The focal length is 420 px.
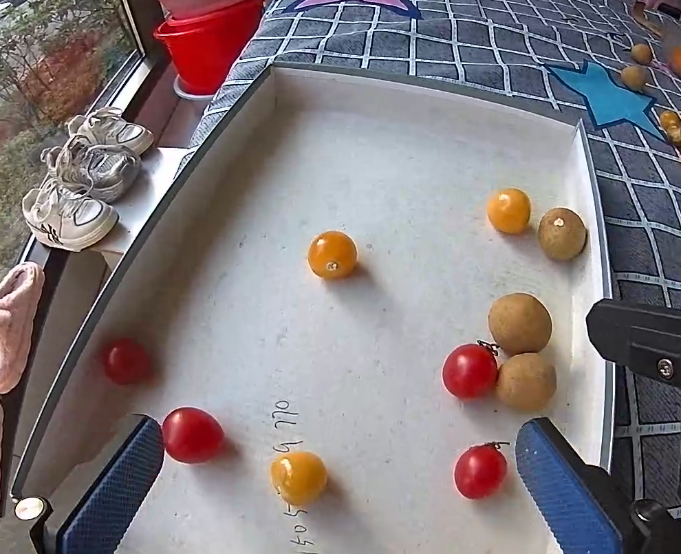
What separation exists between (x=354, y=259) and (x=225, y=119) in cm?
11.5

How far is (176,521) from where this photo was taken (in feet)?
0.46

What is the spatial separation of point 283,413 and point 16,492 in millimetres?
119

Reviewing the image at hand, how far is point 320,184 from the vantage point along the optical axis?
0.779ft

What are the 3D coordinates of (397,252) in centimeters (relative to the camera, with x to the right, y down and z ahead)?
(2.8, -1.2, 20.9)

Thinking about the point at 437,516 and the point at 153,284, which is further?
the point at 153,284

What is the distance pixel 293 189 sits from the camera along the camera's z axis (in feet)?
0.77

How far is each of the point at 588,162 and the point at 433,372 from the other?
14.9 cm

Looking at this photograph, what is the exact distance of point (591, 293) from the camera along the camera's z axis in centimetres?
17.0

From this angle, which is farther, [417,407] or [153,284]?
[153,284]

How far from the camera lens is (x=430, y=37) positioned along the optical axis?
346mm

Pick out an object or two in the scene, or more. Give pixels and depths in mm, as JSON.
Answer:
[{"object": "white tray", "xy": [402, 143], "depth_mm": 257}]

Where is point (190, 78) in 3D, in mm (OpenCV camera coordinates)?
(-433, -582, 1089)

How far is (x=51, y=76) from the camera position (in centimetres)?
104.5

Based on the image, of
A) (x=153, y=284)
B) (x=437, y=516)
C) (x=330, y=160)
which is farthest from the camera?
(x=330, y=160)

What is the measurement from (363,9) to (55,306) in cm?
75.0

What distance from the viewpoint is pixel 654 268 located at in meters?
0.20

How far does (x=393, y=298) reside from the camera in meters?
0.19
